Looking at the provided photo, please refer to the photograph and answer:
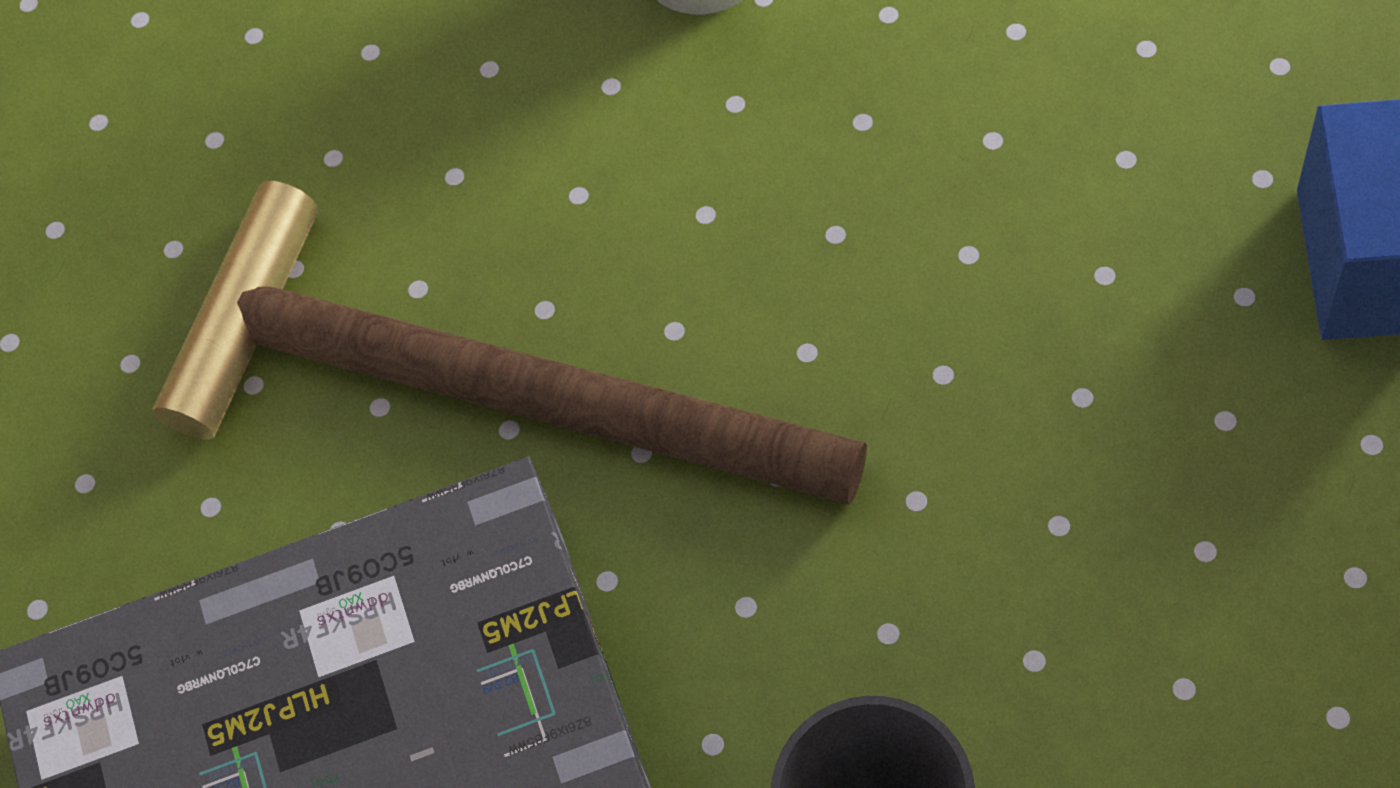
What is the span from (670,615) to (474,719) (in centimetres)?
10.5

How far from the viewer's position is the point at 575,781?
30.84 inches

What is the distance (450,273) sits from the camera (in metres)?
0.949

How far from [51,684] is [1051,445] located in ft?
1.278

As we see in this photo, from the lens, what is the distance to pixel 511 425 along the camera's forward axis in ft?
2.999

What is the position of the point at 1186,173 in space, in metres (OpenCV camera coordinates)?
(0.201, -0.091, 0.931)

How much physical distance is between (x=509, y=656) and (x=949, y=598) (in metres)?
0.174

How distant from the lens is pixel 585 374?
2.934 ft

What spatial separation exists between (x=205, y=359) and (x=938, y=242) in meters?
0.303

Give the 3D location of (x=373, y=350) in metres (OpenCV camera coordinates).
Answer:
(-0.132, -0.018, 0.909)

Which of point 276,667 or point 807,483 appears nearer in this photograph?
point 276,667

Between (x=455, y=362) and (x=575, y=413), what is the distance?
2.12 inches

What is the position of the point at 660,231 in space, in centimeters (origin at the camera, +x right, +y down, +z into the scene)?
(-1.7, -6.8, 94.6)

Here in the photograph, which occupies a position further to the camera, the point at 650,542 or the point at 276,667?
the point at 650,542

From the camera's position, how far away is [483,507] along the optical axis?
83.3 centimetres

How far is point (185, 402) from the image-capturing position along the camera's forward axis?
905 mm

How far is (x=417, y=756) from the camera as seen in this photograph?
794 mm

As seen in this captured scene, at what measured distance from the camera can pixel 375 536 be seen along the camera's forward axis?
833mm

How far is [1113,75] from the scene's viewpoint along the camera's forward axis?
955 mm
